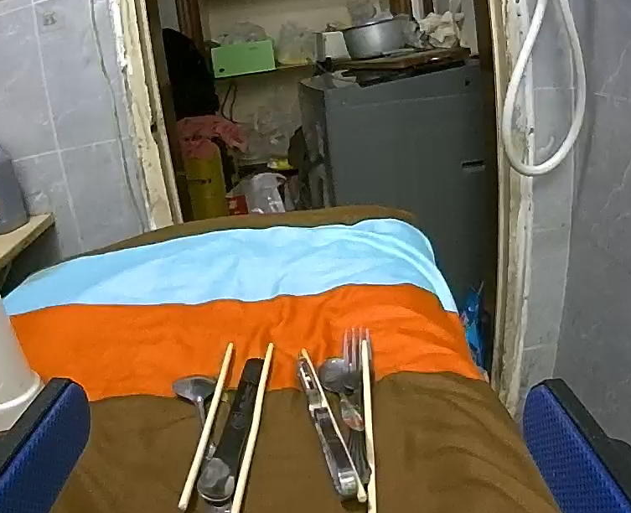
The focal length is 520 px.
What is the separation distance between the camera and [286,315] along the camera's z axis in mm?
496

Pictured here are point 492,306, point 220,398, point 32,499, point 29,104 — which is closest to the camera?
point 32,499

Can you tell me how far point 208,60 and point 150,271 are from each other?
1.623m

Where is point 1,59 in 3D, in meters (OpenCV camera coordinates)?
(-0.615, -0.380, 0.821)

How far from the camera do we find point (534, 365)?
1171 millimetres

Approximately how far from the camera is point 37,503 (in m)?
0.079

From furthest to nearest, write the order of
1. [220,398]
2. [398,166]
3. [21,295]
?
1. [398,166]
2. [21,295]
3. [220,398]

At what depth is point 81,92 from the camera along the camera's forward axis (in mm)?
869

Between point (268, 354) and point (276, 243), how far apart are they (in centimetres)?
21.6

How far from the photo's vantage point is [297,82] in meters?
2.149

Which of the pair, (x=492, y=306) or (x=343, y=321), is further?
(x=492, y=306)

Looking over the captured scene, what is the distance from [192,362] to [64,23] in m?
0.741

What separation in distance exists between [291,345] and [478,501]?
227 mm

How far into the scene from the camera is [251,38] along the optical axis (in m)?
2.000

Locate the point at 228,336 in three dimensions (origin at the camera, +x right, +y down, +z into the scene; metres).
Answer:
(-0.080, 0.074, 0.469)

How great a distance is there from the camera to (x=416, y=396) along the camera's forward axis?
0.362 m

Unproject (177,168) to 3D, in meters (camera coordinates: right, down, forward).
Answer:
(-0.285, -0.180, 1.029)

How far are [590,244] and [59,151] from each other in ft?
3.518

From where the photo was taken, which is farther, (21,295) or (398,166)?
(398,166)

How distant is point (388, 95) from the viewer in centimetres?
126.8

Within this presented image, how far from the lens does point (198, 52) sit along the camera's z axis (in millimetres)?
1901

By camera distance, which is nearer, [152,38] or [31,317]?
[31,317]

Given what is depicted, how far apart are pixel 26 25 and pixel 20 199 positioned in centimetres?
34.3
